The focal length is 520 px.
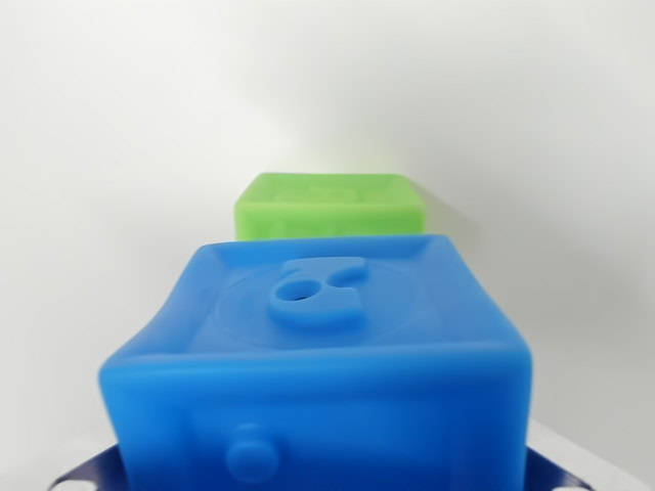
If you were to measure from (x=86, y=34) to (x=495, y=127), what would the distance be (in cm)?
14.5

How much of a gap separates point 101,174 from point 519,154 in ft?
0.50

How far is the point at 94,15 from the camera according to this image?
176 mm

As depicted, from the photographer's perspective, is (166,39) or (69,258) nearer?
(166,39)

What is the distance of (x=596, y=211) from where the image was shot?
0.637ft

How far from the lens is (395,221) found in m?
0.14

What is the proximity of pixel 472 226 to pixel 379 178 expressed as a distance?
0.04 metres

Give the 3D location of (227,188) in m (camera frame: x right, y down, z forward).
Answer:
(-0.040, -0.022, 0.192)

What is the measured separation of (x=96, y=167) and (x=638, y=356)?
0.22 metres

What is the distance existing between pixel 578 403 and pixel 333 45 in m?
0.17

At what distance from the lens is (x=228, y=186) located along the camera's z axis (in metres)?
0.19

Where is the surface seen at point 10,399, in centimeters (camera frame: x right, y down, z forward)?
(-13.5, 6.3, 21.6)

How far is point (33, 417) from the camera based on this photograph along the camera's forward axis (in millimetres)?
219

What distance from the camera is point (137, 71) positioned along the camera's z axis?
180mm

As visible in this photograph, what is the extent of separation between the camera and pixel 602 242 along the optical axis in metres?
0.20

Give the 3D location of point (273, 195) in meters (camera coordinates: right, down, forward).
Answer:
(-0.018, -0.015, 0.153)

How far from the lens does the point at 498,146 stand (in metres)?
0.19

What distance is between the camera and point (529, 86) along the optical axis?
182mm

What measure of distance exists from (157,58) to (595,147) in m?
0.16

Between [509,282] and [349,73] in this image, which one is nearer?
[349,73]

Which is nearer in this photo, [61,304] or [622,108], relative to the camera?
[622,108]
